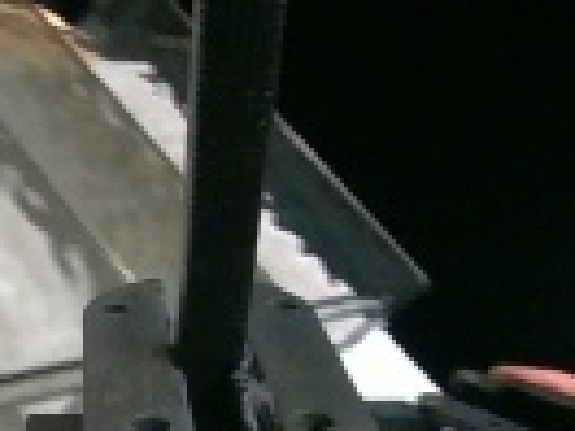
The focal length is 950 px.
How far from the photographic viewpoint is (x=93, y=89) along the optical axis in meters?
0.444

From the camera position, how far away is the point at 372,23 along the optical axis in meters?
1.292

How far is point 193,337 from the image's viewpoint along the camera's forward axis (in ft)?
0.290

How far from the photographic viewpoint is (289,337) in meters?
0.095

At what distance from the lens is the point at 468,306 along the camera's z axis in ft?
4.043

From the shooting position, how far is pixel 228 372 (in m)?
0.090

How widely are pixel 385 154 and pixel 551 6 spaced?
25.0 cm

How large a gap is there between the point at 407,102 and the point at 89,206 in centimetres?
86.8

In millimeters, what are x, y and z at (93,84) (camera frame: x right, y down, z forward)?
(-91, -61, 444)

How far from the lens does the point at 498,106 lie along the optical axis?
1221 millimetres

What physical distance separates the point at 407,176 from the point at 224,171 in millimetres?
1199

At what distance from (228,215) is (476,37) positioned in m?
1.194

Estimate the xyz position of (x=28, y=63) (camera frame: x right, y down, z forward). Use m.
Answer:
(-0.128, -0.075, 0.462)

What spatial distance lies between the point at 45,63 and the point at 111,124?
51 millimetres

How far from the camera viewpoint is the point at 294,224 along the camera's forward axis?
0.564 meters

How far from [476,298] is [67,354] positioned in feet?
3.081

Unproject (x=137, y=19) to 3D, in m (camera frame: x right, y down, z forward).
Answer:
(-0.095, -0.122, 0.602)

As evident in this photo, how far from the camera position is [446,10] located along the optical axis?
49.32 inches
